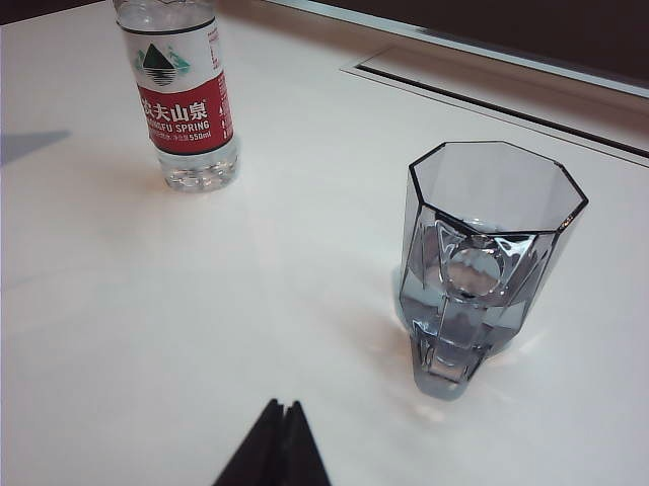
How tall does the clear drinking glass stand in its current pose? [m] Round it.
0.10 metres
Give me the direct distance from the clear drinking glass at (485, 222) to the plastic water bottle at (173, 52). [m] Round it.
0.23 metres
